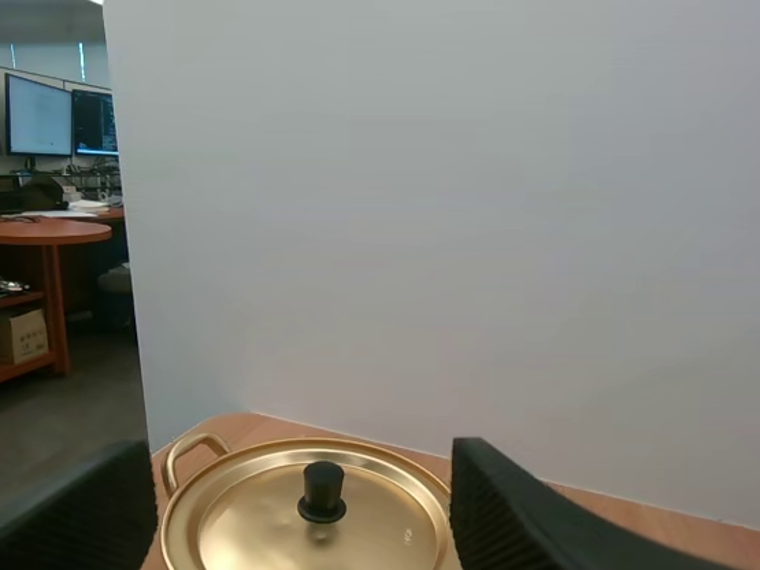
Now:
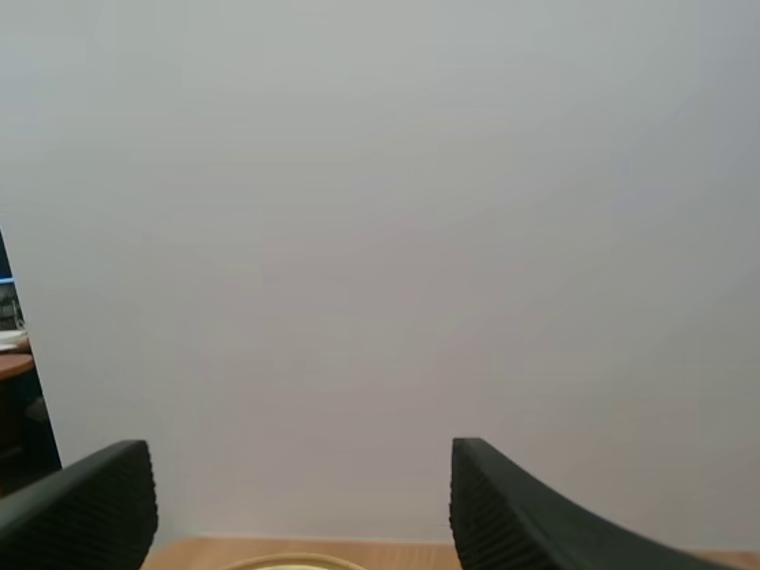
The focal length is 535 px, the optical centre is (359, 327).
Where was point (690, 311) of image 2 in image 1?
out of view
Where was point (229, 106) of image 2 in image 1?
out of view
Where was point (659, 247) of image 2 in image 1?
out of view
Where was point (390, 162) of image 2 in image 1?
out of view
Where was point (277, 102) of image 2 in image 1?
out of view
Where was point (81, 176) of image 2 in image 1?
out of view
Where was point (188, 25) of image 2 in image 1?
out of view
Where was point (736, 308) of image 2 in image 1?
out of view
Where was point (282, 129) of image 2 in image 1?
out of view
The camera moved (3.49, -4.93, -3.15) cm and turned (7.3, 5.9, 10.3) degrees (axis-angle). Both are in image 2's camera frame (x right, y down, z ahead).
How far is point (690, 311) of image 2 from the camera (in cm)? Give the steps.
Match in image 1: out of view, so can't triangulate
Estimated depth ≈ 42.8 cm
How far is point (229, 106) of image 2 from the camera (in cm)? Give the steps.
Match in image 1: out of view, so can't triangulate
Estimated depth ≈ 47.9 cm
